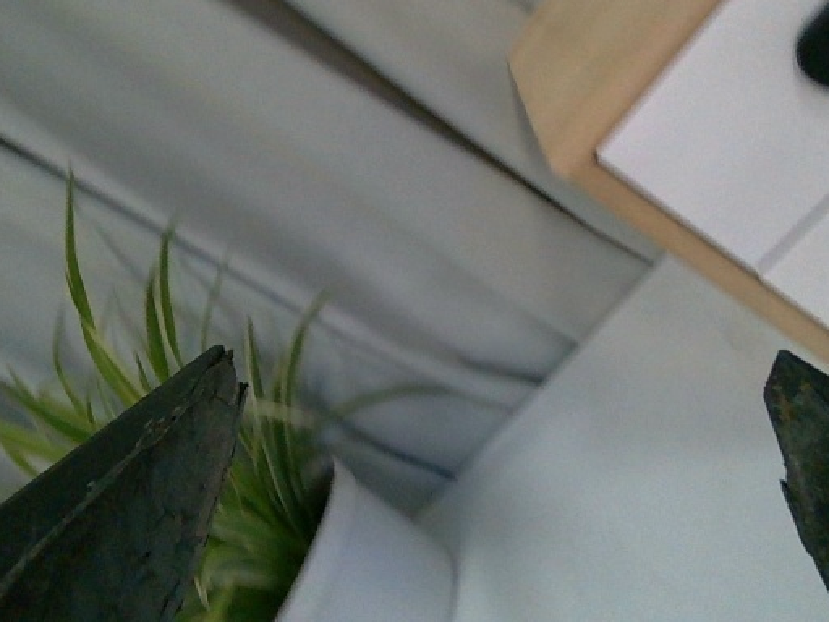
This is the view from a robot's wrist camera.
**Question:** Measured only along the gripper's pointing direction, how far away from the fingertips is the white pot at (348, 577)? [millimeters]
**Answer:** About 199 mm.

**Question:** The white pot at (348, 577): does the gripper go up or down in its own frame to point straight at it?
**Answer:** Down.

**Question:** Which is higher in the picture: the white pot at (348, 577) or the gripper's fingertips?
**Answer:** The gripper's fingertips.

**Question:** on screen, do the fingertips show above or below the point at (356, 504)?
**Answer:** Above.

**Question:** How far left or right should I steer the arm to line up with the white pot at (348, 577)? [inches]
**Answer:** Left by 2.8 in.

